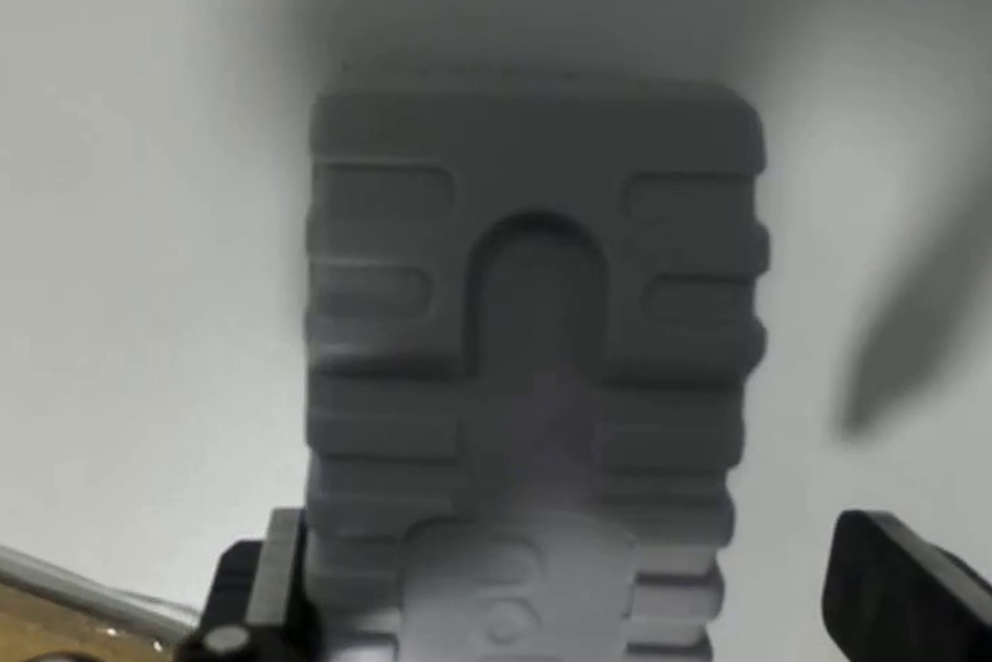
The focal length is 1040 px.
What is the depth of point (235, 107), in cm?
16.0
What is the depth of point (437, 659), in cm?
13.4
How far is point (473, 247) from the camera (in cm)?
12.1
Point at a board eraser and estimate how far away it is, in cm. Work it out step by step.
Location: (540, 242)
Edges: (307, 415), (743, 427)
Apparent size = √((743 − 307)² + (427 − 415)²) = 436 px
True size ≈ 5.3 cm
Distance = focal length × true size / apparent size = 1040 × 5.3 / 436 = 12.6 cm
